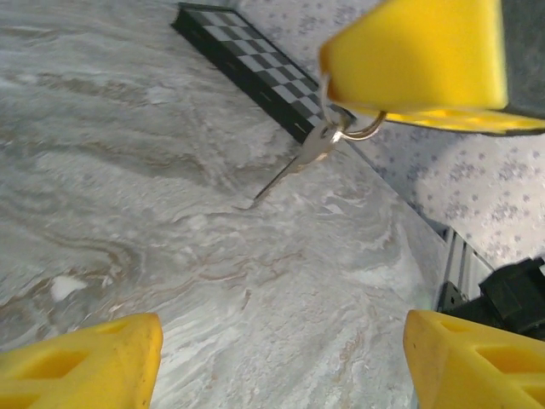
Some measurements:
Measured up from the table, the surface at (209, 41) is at 2.9 centimeters.
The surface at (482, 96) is 25.2 centimeters above the table.
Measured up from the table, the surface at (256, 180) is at 0.0 centimeters.
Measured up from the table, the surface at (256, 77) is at 3.7 centimeters.
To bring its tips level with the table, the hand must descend 18.1 centimeters.
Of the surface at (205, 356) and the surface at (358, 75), the surface at (205, 356) is lower.
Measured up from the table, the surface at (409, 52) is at 24.9 centimeters.
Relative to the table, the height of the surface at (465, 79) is 25.2 centimeters.
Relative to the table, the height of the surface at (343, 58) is 23.9 centimeters.
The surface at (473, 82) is 25.3 centimeters above the table.
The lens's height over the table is 25.7 centimeters.
